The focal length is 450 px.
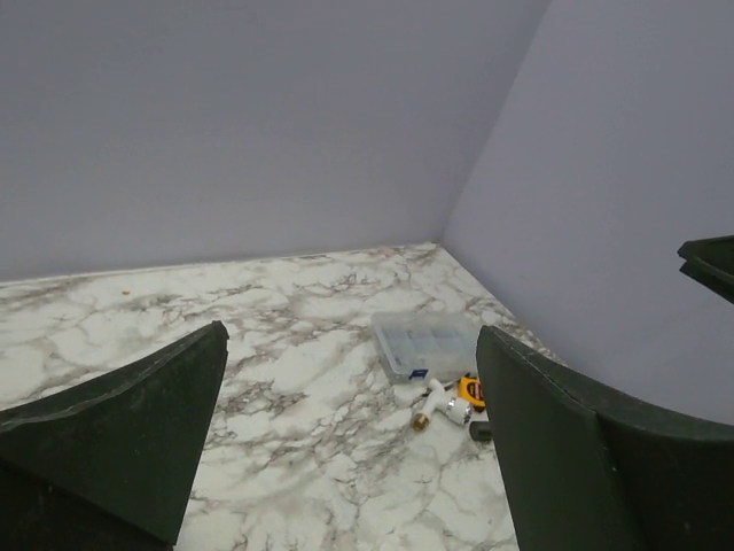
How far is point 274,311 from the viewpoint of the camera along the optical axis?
2.594 feet

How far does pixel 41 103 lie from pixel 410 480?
0.67 m

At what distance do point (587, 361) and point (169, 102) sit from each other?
2.918 feet

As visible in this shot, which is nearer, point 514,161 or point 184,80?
point 184,80

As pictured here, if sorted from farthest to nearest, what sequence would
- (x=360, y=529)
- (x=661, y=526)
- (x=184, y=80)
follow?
1. (x=184, y=80)
2. (x=360, y=529)
3. (x=661, y=526)

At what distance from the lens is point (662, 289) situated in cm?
79.7

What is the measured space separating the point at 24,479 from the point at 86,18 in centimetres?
62.4

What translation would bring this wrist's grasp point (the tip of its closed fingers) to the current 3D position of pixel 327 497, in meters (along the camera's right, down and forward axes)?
(-0.047, 0.250, 0.405)

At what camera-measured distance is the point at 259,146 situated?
74.2cm

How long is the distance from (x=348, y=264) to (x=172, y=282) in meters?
0.36

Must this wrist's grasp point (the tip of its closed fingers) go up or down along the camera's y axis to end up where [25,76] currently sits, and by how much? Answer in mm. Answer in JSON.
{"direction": "up", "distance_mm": 258}

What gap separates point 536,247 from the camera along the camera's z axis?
0.99 metres

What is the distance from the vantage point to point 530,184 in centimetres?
97.7

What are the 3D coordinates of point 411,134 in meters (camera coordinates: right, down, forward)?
(0.082, -0.293, 0.902)

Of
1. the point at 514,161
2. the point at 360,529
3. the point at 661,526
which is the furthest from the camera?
the point at 514,161

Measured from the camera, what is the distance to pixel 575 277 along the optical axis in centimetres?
92.3

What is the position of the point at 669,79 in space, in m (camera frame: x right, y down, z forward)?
(0.499, -0.335, 0.741)

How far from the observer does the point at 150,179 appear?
681mm

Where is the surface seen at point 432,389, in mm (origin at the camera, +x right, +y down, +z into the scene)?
(103, 178, 736)

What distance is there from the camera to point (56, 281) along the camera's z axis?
69.1 centimetres

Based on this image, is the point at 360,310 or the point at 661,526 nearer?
the point at 661,526

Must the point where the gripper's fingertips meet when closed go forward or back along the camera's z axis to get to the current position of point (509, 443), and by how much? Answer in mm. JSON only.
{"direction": "back", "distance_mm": 34}

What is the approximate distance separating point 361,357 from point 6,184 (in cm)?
56.1

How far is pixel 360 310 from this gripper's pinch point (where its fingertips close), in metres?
0.72

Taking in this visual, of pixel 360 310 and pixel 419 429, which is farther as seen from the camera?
pixel 360 310

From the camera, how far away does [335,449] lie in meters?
0.61

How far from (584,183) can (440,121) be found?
0.31 metres
